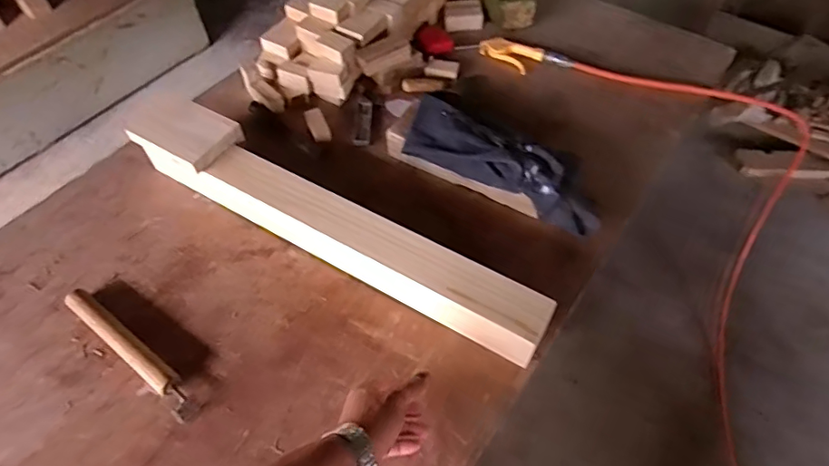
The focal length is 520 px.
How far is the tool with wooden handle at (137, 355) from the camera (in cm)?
72.7
